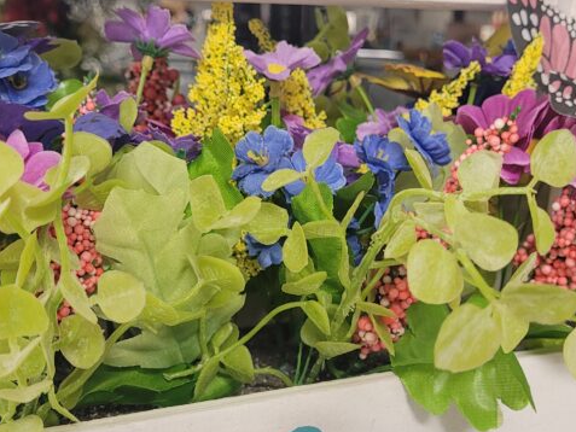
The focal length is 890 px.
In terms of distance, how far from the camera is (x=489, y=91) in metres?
0.57

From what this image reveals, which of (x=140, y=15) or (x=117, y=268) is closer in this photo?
(x=117, y=268)

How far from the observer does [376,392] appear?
1.43 feet

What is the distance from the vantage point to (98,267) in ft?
1.29

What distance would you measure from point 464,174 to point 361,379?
13cm

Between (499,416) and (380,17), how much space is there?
6.55ft

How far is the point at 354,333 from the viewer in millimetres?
444

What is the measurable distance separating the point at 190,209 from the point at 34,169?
0.07 metres

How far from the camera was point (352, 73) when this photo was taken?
2.06 ft

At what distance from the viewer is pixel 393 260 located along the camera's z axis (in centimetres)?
40

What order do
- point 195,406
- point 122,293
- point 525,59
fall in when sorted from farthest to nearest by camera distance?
point 525,59 → point 195,406 → point 122,293

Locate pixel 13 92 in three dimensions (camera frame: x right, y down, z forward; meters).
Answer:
(-0.13, -0.06, 0.43)

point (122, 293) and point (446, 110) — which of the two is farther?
point (446, 110)

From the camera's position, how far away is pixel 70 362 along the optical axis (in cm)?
39

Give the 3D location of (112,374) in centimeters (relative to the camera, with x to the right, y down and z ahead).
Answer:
(-8, 7, 40)

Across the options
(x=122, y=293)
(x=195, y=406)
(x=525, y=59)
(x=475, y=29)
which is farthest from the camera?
(x=475, y=29)

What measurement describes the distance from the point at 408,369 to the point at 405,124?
0.12m

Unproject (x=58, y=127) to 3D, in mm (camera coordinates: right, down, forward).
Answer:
(-109, -42, 425)

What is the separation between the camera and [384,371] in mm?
458

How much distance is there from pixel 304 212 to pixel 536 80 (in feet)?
0.43

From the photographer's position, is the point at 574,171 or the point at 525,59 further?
the point at 525,59

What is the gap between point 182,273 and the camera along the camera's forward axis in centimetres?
39

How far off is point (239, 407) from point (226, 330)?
1.4 inches
